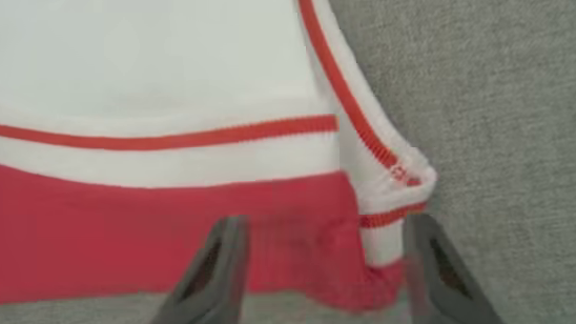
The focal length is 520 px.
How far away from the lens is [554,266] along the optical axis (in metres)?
0.121

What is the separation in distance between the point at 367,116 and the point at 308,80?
0.73 inches

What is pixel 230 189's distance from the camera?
0.457ft

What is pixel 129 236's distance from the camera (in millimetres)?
161

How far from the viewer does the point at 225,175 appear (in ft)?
0.457

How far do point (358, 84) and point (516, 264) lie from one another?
60 mm

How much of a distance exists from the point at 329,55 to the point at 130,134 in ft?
0.201

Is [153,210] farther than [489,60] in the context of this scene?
Yes

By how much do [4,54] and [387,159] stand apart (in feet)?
0.431

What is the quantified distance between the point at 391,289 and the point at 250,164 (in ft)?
0.162

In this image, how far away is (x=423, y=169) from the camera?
5.01 inches

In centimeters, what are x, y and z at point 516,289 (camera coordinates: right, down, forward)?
(5.6, 3.2, 12.4)

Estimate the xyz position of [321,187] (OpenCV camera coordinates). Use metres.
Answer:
(0.008, 0.007, 0.130)

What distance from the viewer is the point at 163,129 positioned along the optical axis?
0.484 feet

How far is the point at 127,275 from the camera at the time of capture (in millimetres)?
165

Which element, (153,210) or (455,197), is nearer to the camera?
(455,197)

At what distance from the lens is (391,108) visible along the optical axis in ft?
0.445

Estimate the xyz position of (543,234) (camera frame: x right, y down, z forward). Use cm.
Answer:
(6.2, 1.7, 12.2)

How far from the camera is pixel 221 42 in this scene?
5.89 inches

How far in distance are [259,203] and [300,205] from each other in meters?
0.011
